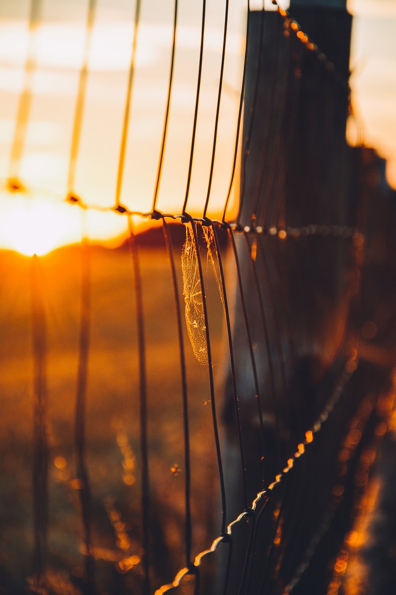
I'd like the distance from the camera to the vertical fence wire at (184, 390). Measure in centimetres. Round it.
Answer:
41 cm.
